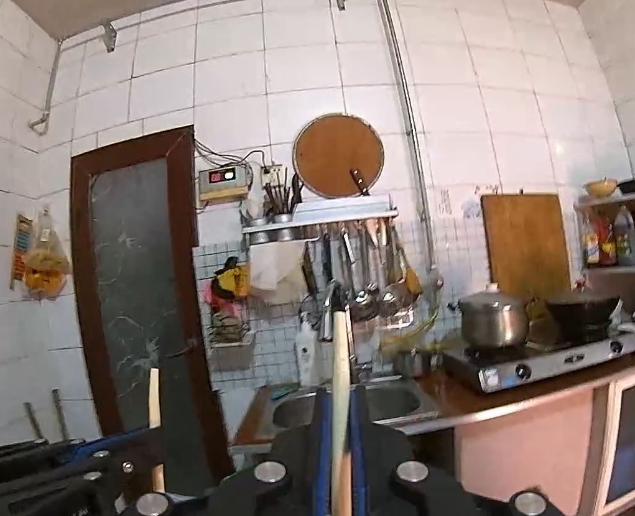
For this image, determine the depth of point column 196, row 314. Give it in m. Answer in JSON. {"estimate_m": 1.51}
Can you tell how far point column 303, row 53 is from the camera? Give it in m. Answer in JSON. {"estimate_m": 1.59}
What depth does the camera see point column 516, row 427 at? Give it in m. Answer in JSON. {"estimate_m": 0.95}
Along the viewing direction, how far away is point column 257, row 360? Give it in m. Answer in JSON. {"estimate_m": 1.50}
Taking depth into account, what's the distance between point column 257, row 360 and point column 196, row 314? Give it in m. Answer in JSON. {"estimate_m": 0.31}
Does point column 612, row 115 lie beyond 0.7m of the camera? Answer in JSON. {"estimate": true}
